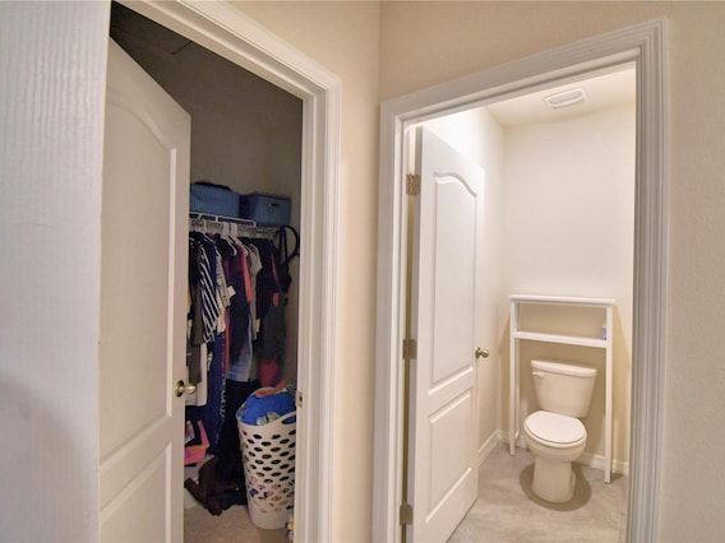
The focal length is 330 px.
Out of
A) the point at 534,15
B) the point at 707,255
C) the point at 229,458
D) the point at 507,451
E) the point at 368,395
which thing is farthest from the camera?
the point at 507,451

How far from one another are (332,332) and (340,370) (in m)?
0.17

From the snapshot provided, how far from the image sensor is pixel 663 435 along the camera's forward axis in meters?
0.83

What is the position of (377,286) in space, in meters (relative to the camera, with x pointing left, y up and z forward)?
(-0.07, -0.06, 1.41)

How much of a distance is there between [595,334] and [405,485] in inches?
71.8

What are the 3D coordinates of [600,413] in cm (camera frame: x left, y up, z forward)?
(-179, -107, 240)

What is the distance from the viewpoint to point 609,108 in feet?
7.58

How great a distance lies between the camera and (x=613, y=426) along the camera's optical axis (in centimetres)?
229

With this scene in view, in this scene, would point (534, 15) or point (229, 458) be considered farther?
point (229, 458)

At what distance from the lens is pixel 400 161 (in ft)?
4.55

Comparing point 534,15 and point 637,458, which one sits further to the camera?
point 534,15

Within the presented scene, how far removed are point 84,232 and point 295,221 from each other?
84.3 inches

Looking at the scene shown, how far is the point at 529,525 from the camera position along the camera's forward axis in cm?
183

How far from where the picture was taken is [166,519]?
45.1 inches

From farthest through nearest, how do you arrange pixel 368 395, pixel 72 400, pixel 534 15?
pixel 368 395
pixel 534 15
pixel 72 400

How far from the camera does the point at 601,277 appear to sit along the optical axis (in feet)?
7.65

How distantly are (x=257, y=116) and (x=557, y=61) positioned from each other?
1983mm

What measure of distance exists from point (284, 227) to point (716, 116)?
2040 mm

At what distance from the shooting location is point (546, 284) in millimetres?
2554

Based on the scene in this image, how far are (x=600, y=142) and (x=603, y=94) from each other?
328 millimetres

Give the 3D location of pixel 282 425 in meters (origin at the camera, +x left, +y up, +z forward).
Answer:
(0.41, -0.80, 1.74)

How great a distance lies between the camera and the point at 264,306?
2.14 meters

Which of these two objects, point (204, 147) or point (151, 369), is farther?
point (204, 147)
